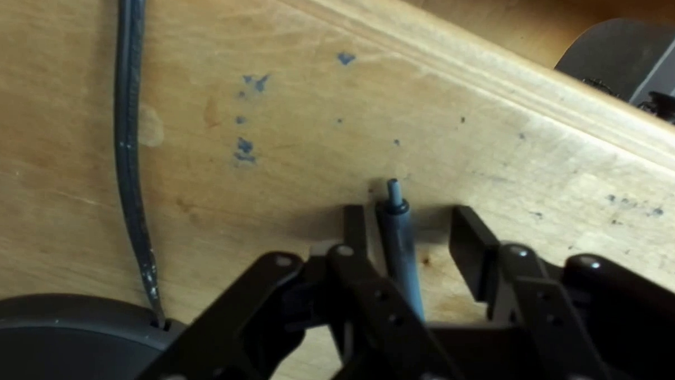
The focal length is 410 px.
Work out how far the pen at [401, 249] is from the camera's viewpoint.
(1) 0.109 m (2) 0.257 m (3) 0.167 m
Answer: 3
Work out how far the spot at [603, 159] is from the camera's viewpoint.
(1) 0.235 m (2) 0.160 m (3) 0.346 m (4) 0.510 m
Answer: 2
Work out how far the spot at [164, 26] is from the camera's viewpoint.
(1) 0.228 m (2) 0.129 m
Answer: 2
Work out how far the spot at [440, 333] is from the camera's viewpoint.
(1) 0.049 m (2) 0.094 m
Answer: 2
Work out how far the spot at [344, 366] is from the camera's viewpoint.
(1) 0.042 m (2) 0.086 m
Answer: 2
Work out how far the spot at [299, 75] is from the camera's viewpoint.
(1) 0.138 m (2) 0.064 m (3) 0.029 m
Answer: 1
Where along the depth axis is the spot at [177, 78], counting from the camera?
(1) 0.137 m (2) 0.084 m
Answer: 1
